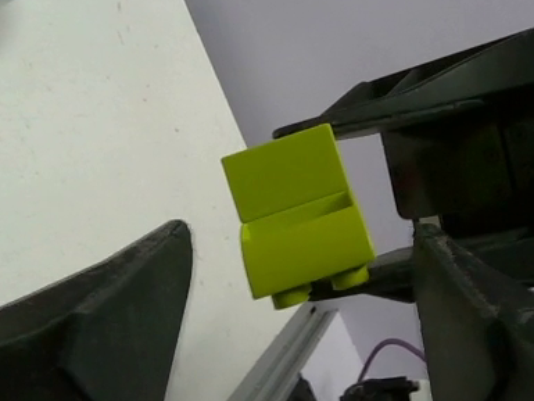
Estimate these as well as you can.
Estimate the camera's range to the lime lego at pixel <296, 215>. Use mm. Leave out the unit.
145
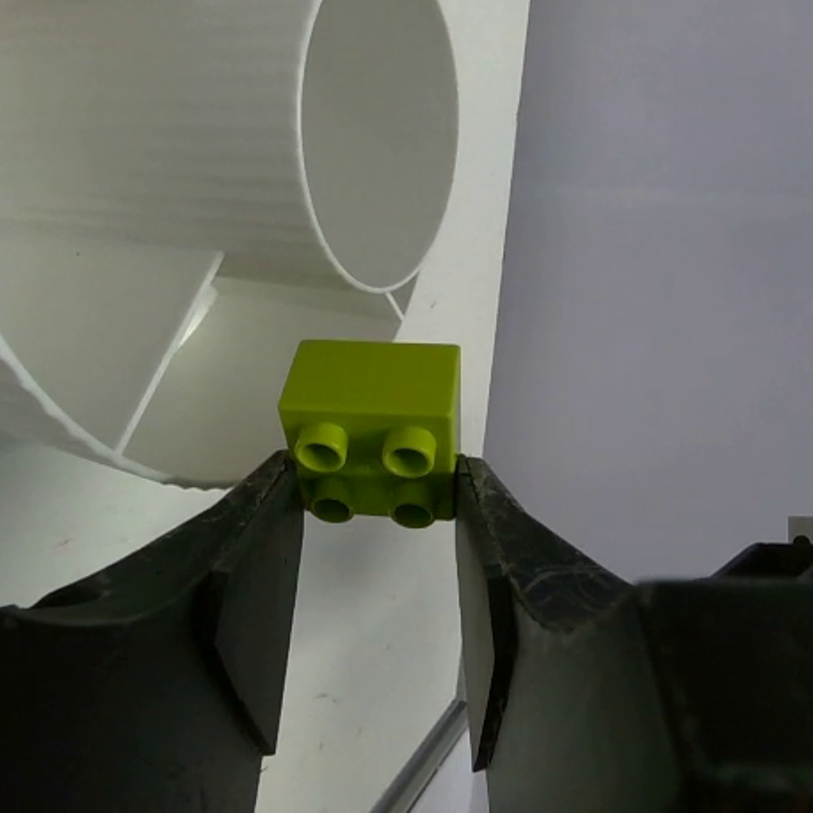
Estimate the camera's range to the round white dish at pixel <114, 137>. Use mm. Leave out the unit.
124
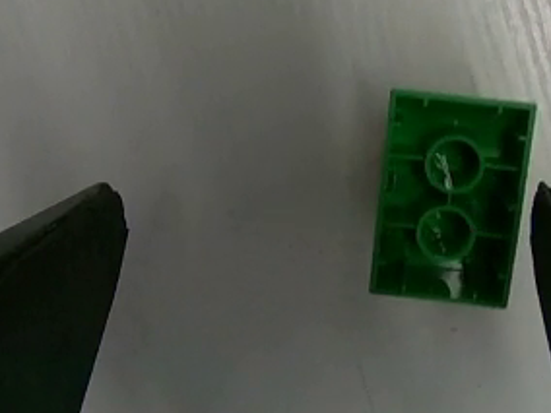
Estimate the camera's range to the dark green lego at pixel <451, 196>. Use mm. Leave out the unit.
170
